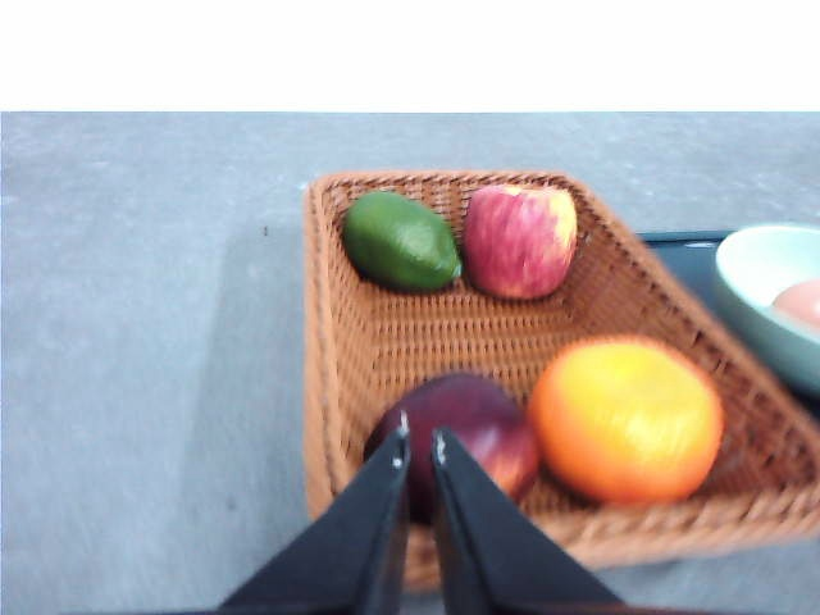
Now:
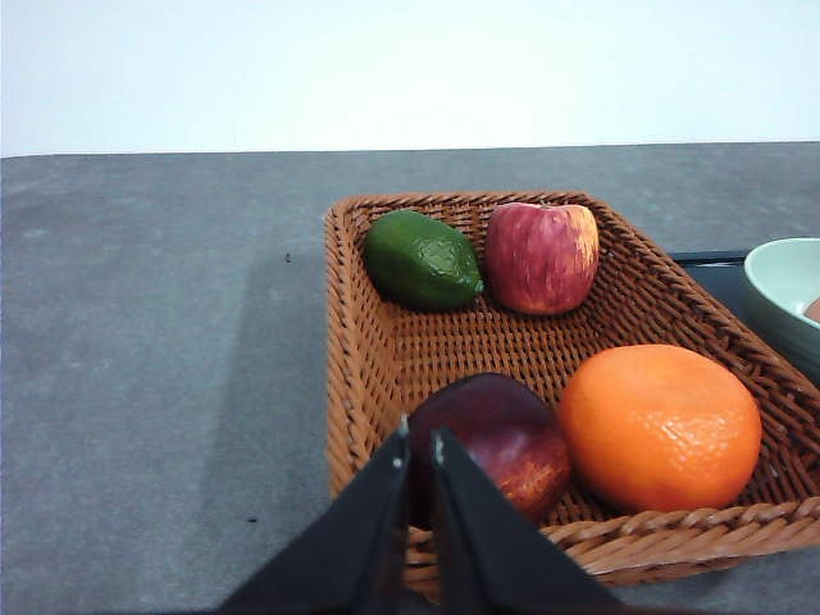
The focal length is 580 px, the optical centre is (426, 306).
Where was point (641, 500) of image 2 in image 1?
[605, 492]
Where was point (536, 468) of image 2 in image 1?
[506, 462]
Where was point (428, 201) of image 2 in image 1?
[408, 180]
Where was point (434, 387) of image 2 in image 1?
[411, 374]
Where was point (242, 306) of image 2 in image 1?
[220, 283]
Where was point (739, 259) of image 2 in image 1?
[718, 241]
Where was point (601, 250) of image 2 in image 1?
[579, 235]
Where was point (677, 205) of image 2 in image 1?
[657, 180]
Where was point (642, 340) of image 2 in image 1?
[614, 329]
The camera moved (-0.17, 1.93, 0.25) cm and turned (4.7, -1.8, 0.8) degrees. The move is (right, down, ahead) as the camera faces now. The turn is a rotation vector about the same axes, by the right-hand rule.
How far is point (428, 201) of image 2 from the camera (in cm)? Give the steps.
In image 1: (408, 180)
Lens distortion: small
Corrected for the turn = (408, 180) rotated by (-4.7, 1.8, -0.8) degrees = (425, 229)
Disparity in y = 229 − 201 = 28 px
Pixels from centre = 229 − 306 = -77 px
Depth = (focal length × move down − pixels from centre × move ahead) ÷ disparity = (580 × 1.93 − (-77) × 0.25) ÷ 28 = (1119.4 − (-19.25)) ÷ 28 = 1138.65 ÷ 28 = 40.7 cm
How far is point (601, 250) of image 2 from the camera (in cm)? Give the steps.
In image 1: (579, 235)
Lens distortion: small
Corrected for the turn = (579, 235) rotated by (-4.7, 1.8, -0.8) degrees = (597, 280)
Disparity in y = 280 − 250 = 30 px
Pixels from centre = 280 − 306 = -26 px
Depth = (focal length × move down − pixels from centre × move ahead) ÷ disparity = (580 × 1.93 − (-26) × 0.25) ÷ 30 = (1119.4 − (-6.5)) ÷ 30 = 1125.9 ÷ 30 = 37.5 cm
